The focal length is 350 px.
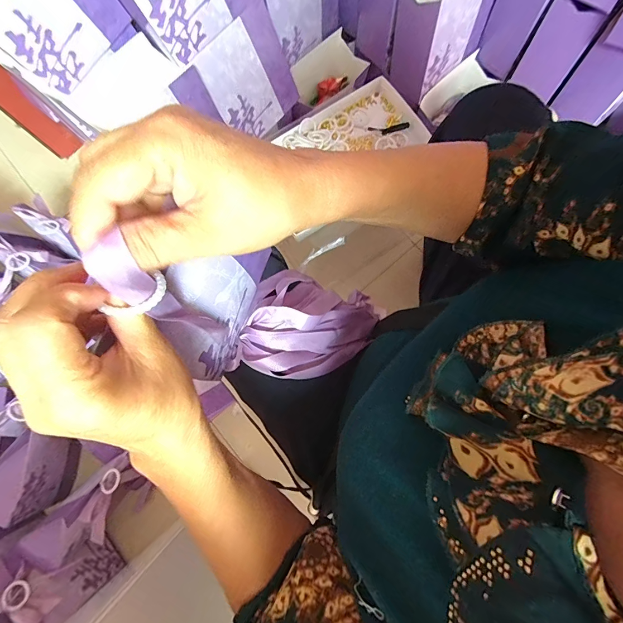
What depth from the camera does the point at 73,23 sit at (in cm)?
39.3

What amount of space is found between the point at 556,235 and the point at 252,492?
0.270 m

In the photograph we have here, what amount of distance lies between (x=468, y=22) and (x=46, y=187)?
2.601 ft

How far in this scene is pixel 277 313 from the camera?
342 mm

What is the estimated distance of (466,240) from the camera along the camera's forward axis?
26.0cm

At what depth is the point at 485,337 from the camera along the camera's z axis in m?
0.232

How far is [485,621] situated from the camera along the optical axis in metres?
0.124

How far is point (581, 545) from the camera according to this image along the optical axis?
122 mm

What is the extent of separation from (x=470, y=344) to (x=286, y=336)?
0.181 meters

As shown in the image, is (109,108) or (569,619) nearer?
(569,619)

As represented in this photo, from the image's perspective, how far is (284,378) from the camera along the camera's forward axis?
0.365 m

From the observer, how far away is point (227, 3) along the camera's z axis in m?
0.423

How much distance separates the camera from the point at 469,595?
5.23 inches

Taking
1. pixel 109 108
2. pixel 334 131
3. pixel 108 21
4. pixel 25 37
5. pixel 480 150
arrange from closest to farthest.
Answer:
pixel 480 150
pixel 25 37
pixel 108 21
pixel 109 108
pixel 334 131

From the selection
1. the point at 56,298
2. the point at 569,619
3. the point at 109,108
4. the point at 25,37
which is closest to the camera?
the point at 569,619

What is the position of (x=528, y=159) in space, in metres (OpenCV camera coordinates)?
(0.139, -0.097, 0.225)

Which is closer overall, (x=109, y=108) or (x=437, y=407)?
(x=437, y=407)

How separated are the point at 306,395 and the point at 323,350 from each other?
2.00 inches

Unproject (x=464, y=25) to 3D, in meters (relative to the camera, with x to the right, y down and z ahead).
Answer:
(0.202, -0.378, 0.465)

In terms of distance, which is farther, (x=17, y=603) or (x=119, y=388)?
(x=17, y=603)

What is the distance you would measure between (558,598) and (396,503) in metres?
0.090

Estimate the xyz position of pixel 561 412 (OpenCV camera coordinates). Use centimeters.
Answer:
(11.6, 4.7, 16.3)

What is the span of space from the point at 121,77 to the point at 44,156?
377mm
